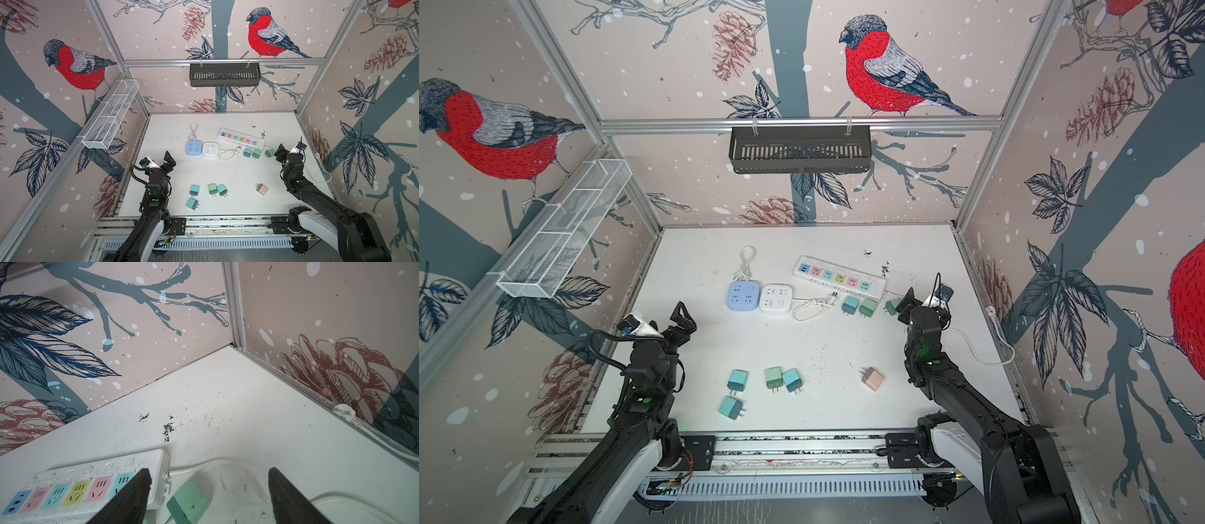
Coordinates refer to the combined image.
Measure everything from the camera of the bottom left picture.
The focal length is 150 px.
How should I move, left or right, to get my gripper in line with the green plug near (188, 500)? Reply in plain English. The green plug near (188, 500)? left.
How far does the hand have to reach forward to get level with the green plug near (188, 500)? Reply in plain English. Close to 52 mm.
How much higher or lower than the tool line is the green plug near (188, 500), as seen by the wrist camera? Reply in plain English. Just 123 mm down.
